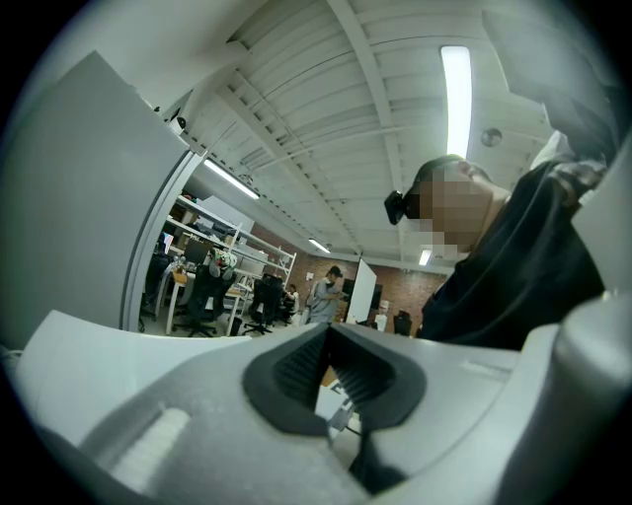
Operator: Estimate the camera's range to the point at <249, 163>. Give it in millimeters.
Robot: The camera is 2257 mm from the point at <249, 163>.
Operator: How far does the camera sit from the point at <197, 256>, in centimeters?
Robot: I'd say 183.5 cm.
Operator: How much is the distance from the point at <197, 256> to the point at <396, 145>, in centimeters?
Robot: I get 286.9 cm.
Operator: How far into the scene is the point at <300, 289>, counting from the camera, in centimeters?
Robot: That's 508.1 cm.
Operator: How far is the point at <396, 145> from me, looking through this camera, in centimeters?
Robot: Approximately 121.2 cm.
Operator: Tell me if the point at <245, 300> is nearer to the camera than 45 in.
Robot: No.
